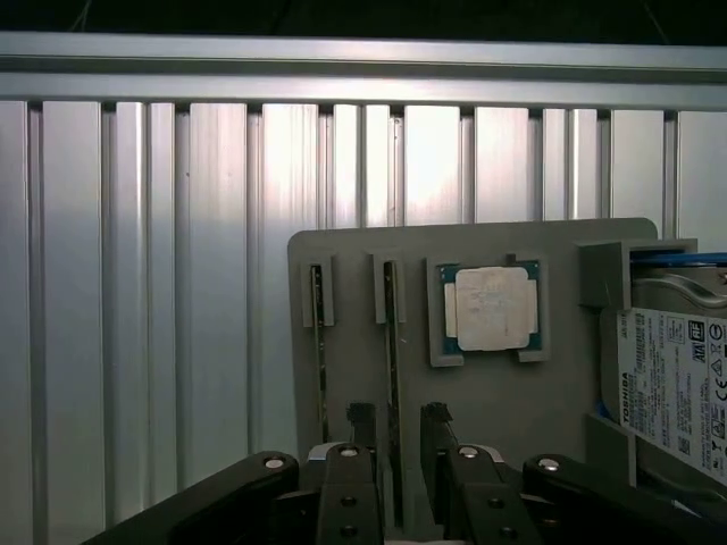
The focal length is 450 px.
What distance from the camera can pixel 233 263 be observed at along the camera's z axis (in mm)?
248

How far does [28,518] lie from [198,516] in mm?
244

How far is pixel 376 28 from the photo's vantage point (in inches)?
41.36

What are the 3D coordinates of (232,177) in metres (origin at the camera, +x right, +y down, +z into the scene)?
(-0.072, -0.056, 0.249)

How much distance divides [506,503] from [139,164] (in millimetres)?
246

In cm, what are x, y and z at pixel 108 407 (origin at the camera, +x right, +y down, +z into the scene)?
(-14.1, 7.2, 24.7)

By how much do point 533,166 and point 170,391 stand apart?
241 millimetres

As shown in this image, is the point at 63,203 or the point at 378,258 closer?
the point at 378,258

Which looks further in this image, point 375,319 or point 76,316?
point 76,316

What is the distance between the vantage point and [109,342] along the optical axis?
0.809 feet

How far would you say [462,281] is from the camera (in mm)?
231

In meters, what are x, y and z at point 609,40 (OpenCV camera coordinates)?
(0.614, -0.591, 1.098)

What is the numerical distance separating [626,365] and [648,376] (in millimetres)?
16

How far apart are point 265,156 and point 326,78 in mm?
56

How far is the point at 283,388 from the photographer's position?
24.8 cm

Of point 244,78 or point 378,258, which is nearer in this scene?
point 378,258

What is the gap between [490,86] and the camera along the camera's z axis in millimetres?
253

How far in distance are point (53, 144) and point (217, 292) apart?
12.1 centimetres

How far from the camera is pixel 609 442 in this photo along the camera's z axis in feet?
0.745

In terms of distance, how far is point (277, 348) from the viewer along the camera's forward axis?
0.812 ft

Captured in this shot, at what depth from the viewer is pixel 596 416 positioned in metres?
0.241
